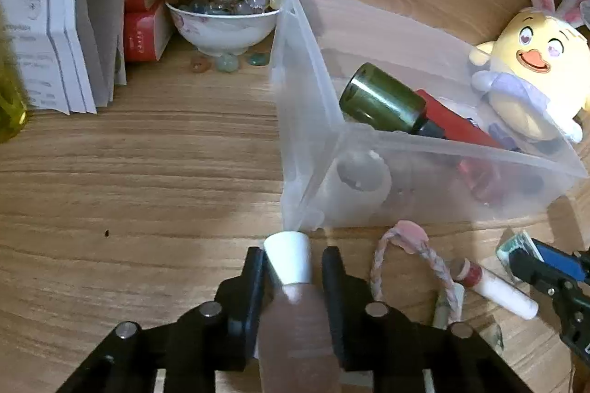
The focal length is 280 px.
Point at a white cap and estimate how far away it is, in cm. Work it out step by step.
Position in the image: (288, 249)
Edges: (268, 260), (310, 256)
Span in pixels = sqrt((310 - 268)**2 + (260 - 256)**2) = 42 px
Real span ~ 1.8 cm
Depth = focal length * real span / span in pixels = 280 * 1.8 / 42 = 12.0 cm
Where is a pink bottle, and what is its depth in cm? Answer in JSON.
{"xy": [298, 363], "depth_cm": 8.2}
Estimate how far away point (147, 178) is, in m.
0.147
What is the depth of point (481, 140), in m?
0.208
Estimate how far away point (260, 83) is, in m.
0.217
